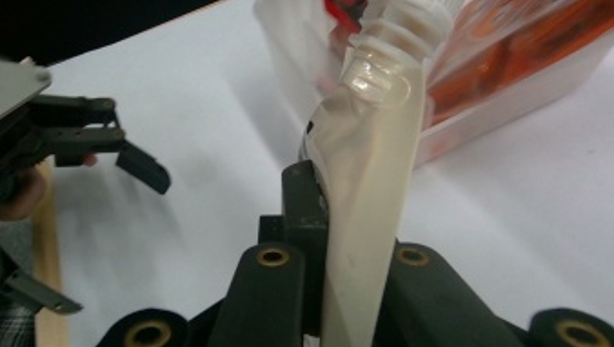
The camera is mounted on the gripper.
Of the two, the point at (x=258, y=146) and the point at (x=189, y=242), the one nearest the camera is the point at (x=189, y=242).
Checking the point at (x=77, y=264) against the point at (x=433, y=253), the one with less depth is the point at (x=433, y=253).
From the point at (x=189, y=242) to the point at (x=267, y=206) it is 62 millimeters.
Taking depth into account, the point at (x=77, y=264) and the point at (x=433, y=253) are 281 millimeters apart.
Seen from the camera, the point at (x=287, y=149) lies at a depth of 314 millimeters.
Weighing the point at (x=267, y=206) against the point at (x=407, y=80) for camera distance, the nearer is the point at (x=407, y=80).
Going straight from the point at (x=287, y=149) to the point at (x=258, y=146) covers 25 millimeters.
